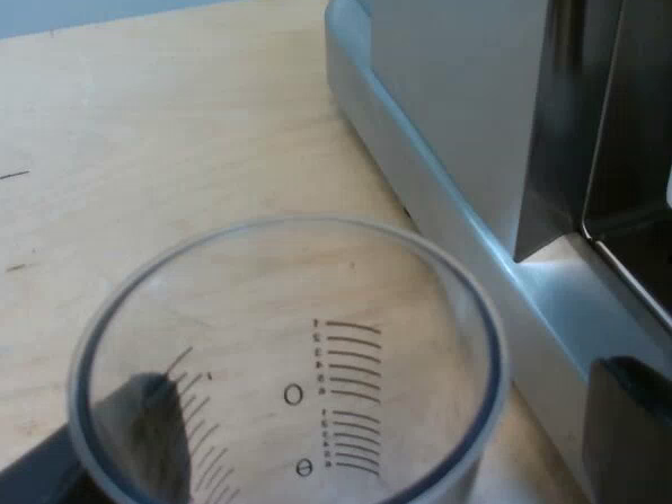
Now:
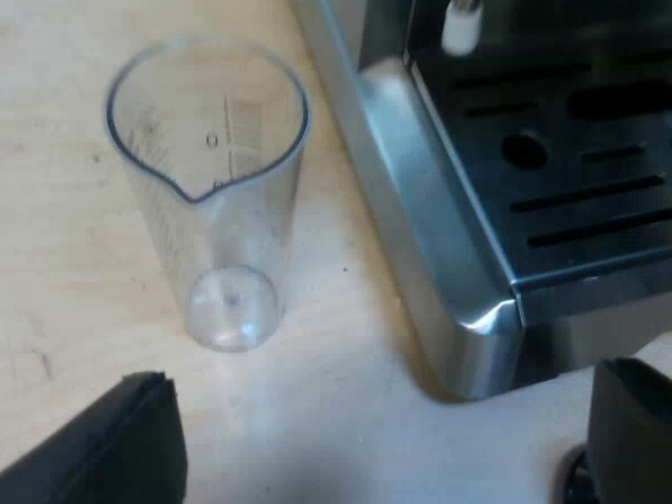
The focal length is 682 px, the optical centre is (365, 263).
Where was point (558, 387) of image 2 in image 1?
out of view
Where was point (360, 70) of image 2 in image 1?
[518, 258]
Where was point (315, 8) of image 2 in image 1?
[428, 176]
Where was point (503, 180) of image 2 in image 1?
out of view
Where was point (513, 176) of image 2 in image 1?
out of view
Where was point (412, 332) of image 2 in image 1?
out of view
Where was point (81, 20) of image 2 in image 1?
[123, 232]
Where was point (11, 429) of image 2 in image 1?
out of view
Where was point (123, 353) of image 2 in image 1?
out of view
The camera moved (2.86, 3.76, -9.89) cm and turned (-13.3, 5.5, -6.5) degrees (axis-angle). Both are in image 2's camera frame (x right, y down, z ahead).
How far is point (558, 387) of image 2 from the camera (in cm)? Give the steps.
Same point in image 1: out of view, so can't triangulate
Depth ≈ 27.7 cm
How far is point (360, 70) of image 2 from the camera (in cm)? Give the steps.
Same point in image 1: (518, 258)
Lens distortion: small
With the camera's turn undone = (518, 258) rotated by (13.3, -5.5, 6.5) degrees = (462, 112)
Disparity in x = 462 − 360 = 102 px
Pixels from centre = 462 − 365 = 97 px
Depth = (focal length × move right − pixels from centre × move ahead) / disparity = (682 × 2.86 − 97 × (-9.89)) / 102 = (1950.52 − (-959.33)) / 102 = 2909.85 / 102 = 28.5 cm
